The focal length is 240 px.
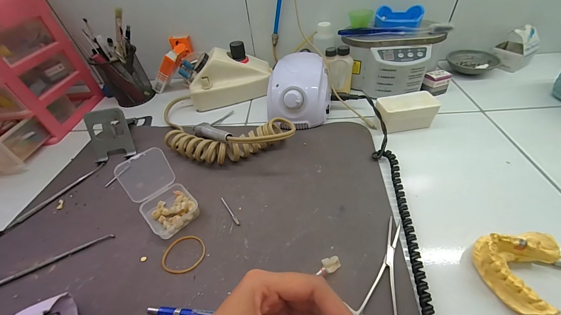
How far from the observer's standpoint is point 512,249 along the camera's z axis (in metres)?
0.221

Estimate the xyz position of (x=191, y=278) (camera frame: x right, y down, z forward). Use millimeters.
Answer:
(-92, 125, 245)

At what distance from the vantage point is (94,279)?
10.03 inches

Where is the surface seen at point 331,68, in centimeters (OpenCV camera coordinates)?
(8.7, -15.2, 40.4)

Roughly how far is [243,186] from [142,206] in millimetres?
124

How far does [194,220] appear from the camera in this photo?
0.294 meters

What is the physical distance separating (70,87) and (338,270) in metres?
0.594

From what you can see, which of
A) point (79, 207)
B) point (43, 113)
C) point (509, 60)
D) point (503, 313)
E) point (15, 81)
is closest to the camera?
point (503, 313)

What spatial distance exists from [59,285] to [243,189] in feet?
0.702

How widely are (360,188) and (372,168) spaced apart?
3.9 cm

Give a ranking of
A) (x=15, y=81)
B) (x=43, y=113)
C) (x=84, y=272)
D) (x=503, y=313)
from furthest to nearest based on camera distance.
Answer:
(x=43, y=113)
(x=15, y=81)
(x=84, y=272)
(x=503, y=313)

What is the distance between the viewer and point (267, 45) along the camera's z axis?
1.681 ft

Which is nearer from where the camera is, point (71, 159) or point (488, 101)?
point (71, 159)

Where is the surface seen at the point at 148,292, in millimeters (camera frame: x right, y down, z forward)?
(-132, 135, 237)

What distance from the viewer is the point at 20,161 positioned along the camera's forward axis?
384 mm

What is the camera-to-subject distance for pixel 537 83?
0.437m

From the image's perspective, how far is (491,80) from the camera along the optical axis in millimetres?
472

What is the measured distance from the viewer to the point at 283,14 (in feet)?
1.524

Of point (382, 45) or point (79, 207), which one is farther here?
point (382, 45)

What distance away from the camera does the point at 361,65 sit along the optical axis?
435 mm

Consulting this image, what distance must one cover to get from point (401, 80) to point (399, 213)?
0.248 meters

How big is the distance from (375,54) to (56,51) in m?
0.577
